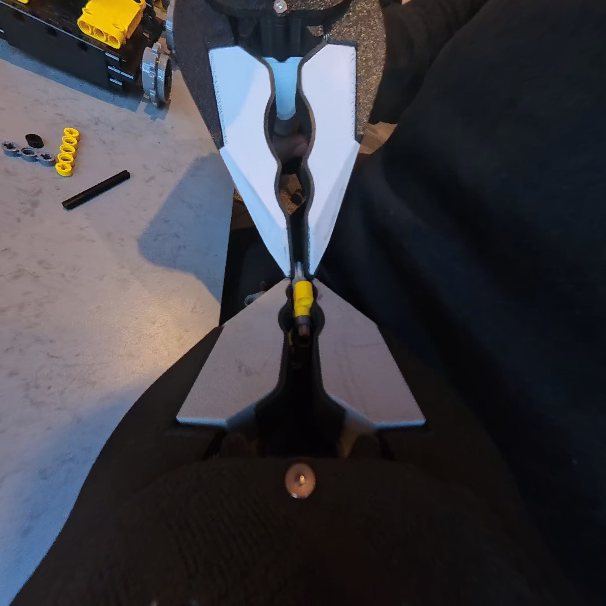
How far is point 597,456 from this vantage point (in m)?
0.07

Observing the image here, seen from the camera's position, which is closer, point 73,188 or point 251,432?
point 251,432

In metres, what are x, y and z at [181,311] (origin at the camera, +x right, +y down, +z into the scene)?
(-0.075, 0.005, 0.159)

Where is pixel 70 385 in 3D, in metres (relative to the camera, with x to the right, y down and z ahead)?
(-0.111, 0.040, 0.122)

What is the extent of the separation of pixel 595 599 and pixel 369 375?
0.10 m

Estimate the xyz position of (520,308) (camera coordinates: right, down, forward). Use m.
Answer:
(0.079, 0.002, 0.092)

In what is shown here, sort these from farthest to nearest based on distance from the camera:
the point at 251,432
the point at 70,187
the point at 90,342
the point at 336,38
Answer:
the point at 70,187
the point at 90,342
the point at 336,38
the point at 251,432

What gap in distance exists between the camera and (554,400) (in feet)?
0.27

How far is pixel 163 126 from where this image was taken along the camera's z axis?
212mm

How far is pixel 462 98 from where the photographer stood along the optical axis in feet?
0.42

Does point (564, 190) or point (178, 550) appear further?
point (564, 190)

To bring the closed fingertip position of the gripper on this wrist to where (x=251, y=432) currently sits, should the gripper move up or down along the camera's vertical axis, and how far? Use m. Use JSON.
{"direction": "down", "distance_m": 0.050}

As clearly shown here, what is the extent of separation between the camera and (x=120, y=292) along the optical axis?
0.15m

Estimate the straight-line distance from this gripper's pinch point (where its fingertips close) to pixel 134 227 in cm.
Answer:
11.6

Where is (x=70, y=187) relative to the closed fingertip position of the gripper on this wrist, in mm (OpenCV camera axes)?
(-145, -57, 7)

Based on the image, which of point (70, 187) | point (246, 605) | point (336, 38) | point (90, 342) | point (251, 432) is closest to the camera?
point (246, 605)

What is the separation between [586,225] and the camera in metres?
0.08

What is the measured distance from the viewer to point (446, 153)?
13.0 centimetres

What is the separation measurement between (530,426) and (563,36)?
0.14 m

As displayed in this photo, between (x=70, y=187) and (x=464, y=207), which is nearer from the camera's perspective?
(x=464, y=207)

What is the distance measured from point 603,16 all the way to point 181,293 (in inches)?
8.61

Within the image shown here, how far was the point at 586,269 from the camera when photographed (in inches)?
3.17

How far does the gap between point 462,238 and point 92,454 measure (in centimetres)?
19.8

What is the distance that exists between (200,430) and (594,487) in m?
0.11

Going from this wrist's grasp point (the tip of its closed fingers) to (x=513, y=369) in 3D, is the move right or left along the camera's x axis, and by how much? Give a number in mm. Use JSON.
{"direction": "right", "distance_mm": 101}

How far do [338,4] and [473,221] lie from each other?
108 mm

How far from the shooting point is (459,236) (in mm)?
122
